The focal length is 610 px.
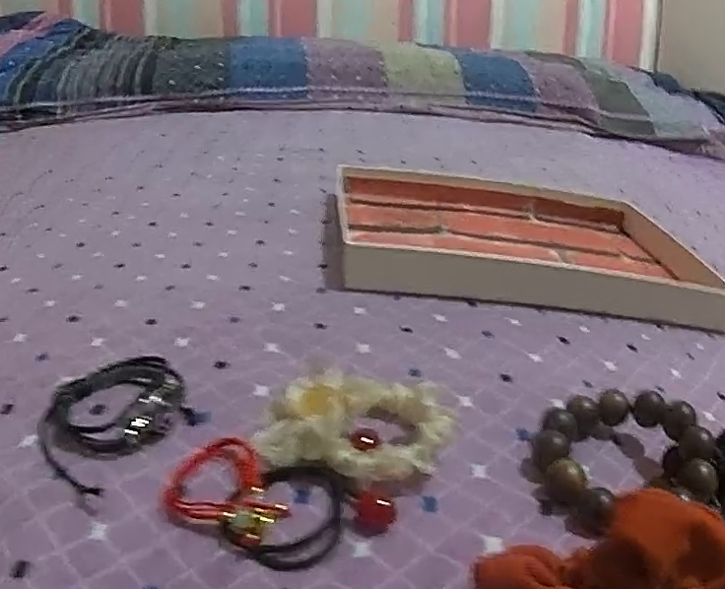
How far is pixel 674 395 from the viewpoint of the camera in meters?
0.346

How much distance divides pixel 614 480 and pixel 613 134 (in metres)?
1.253

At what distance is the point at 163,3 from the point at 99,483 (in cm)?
187.4

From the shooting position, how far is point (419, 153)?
88.1 cm

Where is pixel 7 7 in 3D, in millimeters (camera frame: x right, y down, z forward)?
(-1114, -1055, 1647)

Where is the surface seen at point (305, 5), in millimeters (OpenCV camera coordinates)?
(-139, -921, 1761)

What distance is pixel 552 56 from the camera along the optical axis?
5.277 feet

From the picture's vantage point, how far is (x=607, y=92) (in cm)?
136.6

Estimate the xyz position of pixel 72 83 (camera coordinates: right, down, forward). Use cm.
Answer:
(-61.8, -50.9, 120.6)

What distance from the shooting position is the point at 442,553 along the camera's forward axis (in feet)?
0.724

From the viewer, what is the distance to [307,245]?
51.1cm

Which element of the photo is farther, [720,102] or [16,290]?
[720,102]

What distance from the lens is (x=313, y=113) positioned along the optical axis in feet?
3.880

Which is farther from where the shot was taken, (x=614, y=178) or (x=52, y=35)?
(x=52, y=35)

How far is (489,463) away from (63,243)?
42.5cm

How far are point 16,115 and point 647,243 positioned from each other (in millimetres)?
1262

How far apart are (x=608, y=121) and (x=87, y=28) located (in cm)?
145.8

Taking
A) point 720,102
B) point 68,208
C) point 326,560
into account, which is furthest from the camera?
point 720,102

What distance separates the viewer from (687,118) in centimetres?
137.0

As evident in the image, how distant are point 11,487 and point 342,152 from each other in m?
0.687

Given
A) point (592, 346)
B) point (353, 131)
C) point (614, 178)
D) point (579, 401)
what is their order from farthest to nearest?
point (353, 131)
point (614, 178)
point (592, 346)
point (579, 401)

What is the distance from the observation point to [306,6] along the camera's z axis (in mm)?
1763

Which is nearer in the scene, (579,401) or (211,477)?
(211,477)
